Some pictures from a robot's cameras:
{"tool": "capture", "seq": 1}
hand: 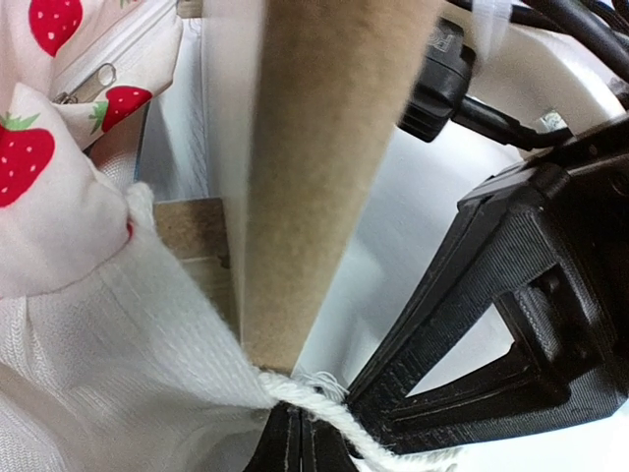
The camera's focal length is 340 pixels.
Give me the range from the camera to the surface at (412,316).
The surface at (412,316) sits about 7.2 centimetres away.
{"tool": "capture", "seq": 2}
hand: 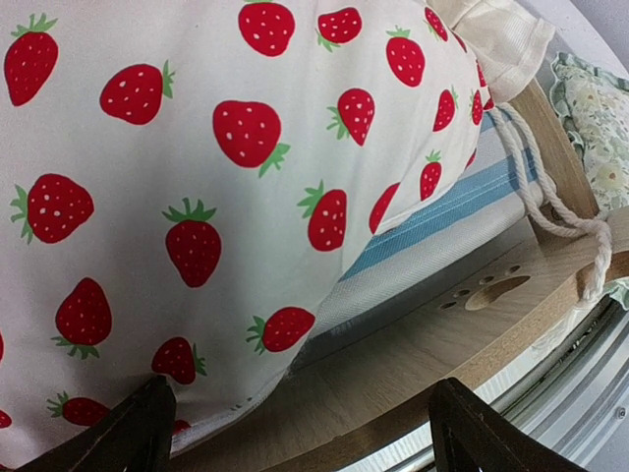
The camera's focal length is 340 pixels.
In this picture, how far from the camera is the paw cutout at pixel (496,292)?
I'd say 14.0 centimetres.
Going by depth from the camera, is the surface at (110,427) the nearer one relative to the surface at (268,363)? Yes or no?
Yes
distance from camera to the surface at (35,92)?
It's 6.1 centimetres away.
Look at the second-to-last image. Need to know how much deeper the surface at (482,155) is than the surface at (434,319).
It's 14.2 centimetres deeper.
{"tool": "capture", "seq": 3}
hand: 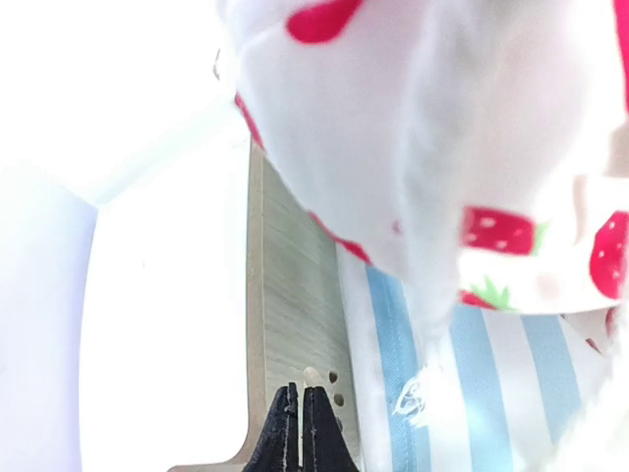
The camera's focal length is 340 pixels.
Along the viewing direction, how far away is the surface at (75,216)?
It's about 52.8 centimetres away.
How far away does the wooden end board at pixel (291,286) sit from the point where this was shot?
I'd estimate 18.7 centimetres.
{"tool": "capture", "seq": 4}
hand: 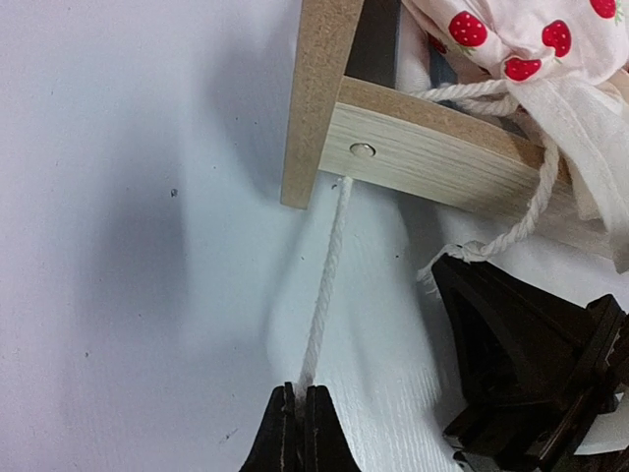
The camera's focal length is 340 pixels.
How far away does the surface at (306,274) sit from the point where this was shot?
It's about 15.9 centimetres away.
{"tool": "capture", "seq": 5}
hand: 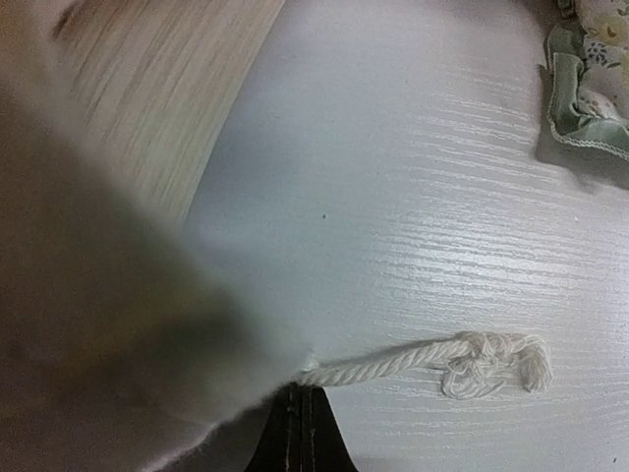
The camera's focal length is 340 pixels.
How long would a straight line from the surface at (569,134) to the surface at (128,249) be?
Around 15.7 centimetres, point to point.
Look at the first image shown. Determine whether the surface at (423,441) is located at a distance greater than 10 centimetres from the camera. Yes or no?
No
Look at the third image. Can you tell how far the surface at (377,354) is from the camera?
Roughly 16.9 centimetres from the viewpoint.
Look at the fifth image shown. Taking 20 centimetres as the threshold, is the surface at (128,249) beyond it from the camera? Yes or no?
No
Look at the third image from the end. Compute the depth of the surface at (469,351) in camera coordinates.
That's 15.0 centimetres.
